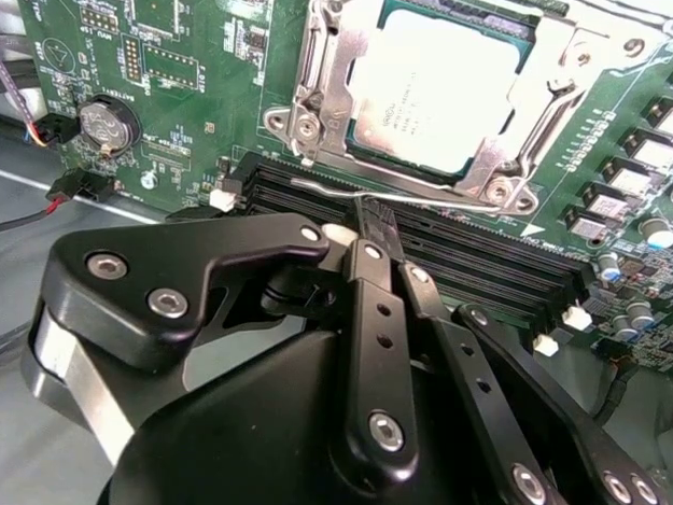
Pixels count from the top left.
depth reading for the cpu cover at <323, 82> (m)	0.133
larger camera distance the spot at <576, 237> or the spot at <47, 279>	spot at <576, 237>
distance camera to the spot at <95, 41> (m)	0.147
camera-nearest of the spot at <178, 316> and the spot at <351, 81>	spot at <178, 316>
estimated 3D distance, the spot at <168, 95> to the cpu cover at <323, 82> (m)	0.062
closer: the spot at <168, 95> or the spot at <182, 182>	spot at <168, 95>
the spot at <47, 279> / the spot at <576, 237> distance (m)	0.164
point-to-point distance the spot at <95, 41>–the spot at <178, 316> (m)	0.128
